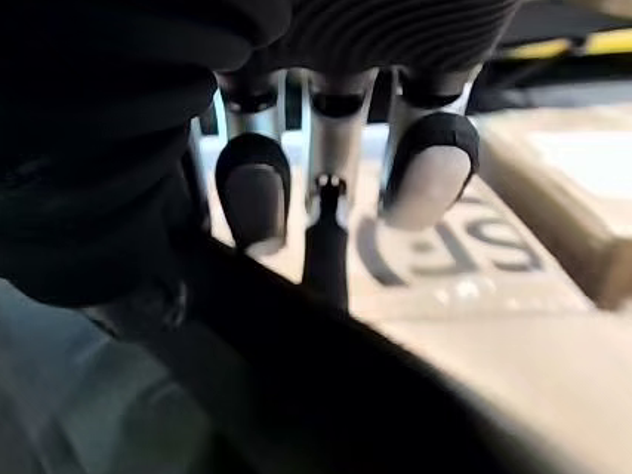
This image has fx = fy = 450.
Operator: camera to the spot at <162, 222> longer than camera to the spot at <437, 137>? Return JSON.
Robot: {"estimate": false}
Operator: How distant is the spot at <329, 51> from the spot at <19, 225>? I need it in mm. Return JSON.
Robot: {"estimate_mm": 60}
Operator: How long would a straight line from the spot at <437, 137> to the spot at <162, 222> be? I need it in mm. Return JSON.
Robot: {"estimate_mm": 59}
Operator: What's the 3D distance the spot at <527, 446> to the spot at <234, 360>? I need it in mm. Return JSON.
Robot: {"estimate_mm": 56}
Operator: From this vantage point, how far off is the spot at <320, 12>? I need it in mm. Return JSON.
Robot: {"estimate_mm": 74}
